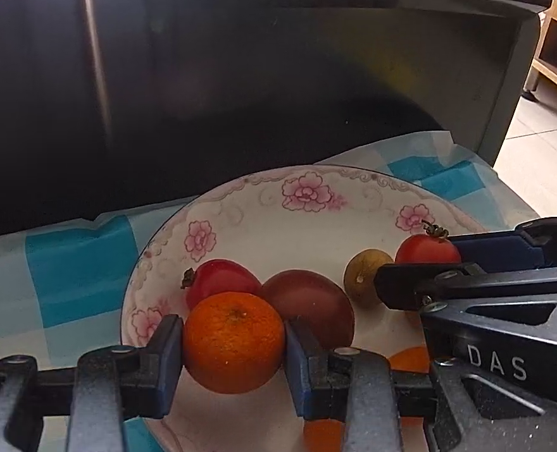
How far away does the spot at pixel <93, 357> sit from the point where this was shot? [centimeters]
9.7 cm
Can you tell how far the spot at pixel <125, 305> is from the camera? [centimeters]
17.4 cm
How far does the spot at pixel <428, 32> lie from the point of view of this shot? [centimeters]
25.7 cm
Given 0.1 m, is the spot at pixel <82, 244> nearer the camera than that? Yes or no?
no
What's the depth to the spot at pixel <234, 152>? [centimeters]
25.4 cm
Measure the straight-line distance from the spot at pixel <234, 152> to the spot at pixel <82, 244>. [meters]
0.095 m
